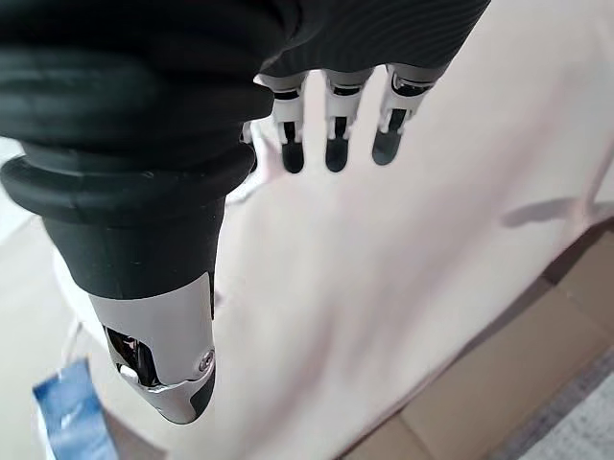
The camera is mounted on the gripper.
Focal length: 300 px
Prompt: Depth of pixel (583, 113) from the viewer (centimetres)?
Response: 45.5 cm.

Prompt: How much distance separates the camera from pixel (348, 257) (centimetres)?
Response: Close to 43.6 cm.

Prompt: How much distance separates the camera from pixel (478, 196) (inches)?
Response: It's 18.0 in away.

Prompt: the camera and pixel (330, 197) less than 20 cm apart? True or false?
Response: False

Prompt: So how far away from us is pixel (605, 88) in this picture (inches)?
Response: Roughly 18.0 in from the viewpoint.

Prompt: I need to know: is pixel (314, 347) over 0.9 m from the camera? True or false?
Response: False

